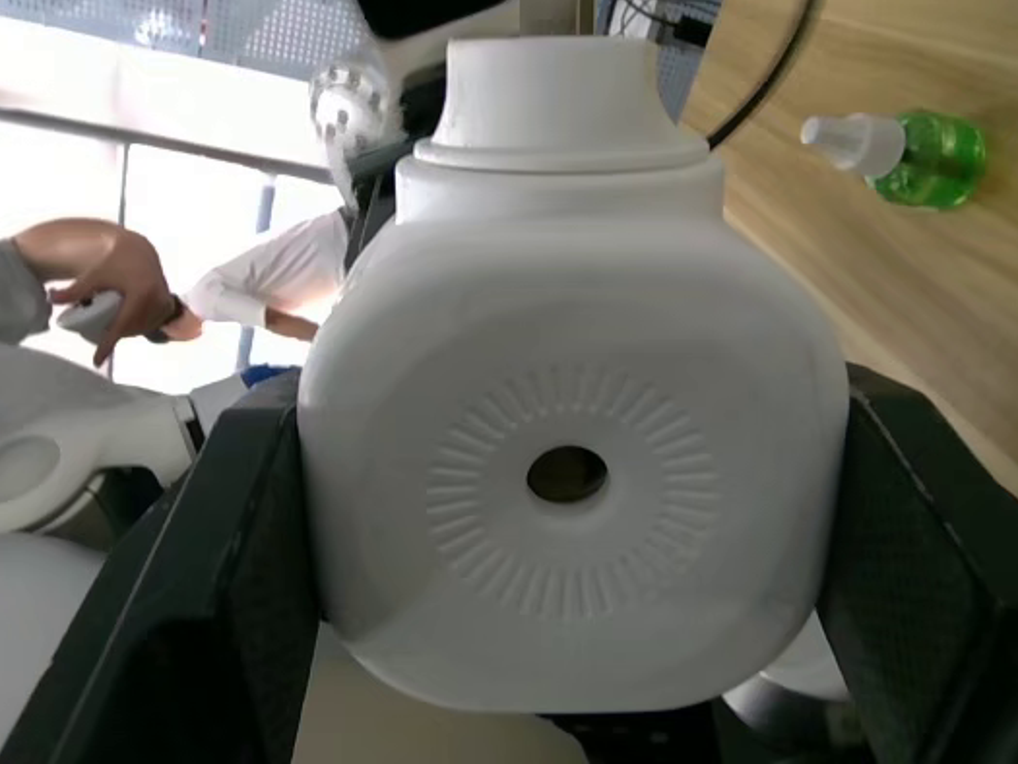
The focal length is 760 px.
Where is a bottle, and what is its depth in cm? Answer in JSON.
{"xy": [922, 158], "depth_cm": 35.7}
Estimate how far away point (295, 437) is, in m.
0.080
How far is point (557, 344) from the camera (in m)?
0.073
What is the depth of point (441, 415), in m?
0.074
